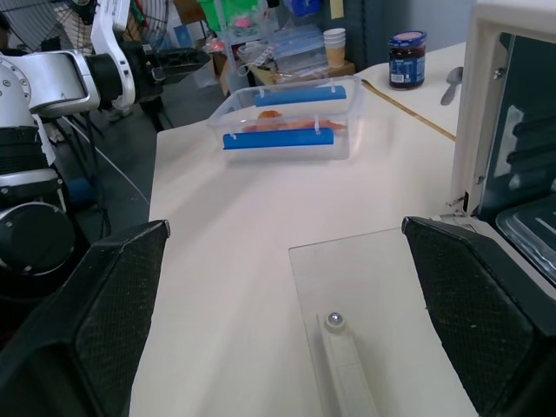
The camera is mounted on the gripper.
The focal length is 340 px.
The camera depth at the white bar handle at (348, 369) is 21 cm.
The range from the camera to the surface at (142, 294) is 8 cm.
A straight line from the surface at (449, 253) to the white bar handle at (348, 369) would be 16 cm long.
The depth of the surface at (176, 162) is 52 cm.
In camera coordinates, the surface at (486, 106) has a depth of 21 cm.
Seen from the camera, the surface at (530, 280) lies at a depth of 6 cm.
Measured in 3D, the distance from the surface at (251, 158) to the surface at (486, 106) is 32 cm.
Between the surface at (251, 158) and the surface at (76, 85), the lens is nearest to the surface at (76, 85).
